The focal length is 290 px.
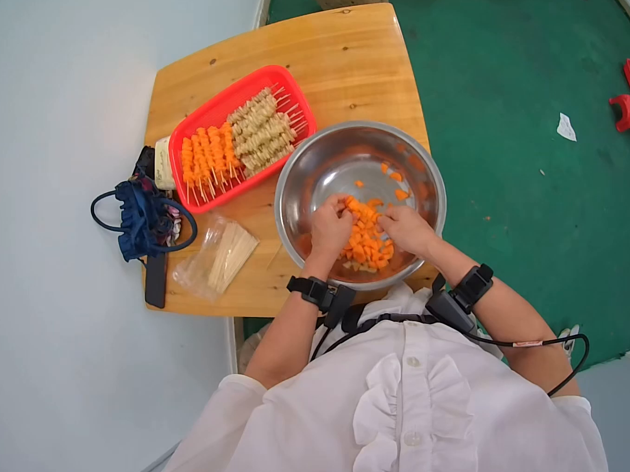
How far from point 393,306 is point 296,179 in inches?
10.70

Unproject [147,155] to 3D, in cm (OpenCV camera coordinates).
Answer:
(-44.5, -20.8, 63.9)

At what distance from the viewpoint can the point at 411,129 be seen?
0.529 m

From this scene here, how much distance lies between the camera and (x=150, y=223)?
0.561 meters

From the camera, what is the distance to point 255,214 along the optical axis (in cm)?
60.1

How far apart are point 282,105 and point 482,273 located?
502mm

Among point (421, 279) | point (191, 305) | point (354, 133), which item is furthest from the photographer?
point (191, 305)

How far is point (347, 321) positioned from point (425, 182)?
260 mm

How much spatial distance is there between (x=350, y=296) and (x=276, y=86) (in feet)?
1.529

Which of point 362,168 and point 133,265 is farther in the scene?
point 133,265

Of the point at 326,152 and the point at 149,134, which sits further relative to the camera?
the point at 149,134

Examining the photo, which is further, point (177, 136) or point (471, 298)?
point (177, 136)

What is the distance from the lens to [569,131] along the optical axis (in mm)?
979

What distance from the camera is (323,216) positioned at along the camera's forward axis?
0.434 meters

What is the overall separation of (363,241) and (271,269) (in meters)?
0.199

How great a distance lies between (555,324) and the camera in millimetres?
1017

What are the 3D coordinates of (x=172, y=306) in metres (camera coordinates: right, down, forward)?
(-0.368, 0.182, 0.656)

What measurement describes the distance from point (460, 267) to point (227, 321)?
42.65 inches

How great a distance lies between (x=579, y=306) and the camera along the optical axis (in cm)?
96.9

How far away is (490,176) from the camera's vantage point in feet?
3.675

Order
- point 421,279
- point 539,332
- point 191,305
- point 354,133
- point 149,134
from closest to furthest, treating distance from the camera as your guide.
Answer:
point 539,332, point 354,133, point 421,279, point 191,305, point 149,134

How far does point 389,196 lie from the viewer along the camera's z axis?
1.768ft

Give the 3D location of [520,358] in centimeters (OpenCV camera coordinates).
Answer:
(25.5, 15.7, 26.4)
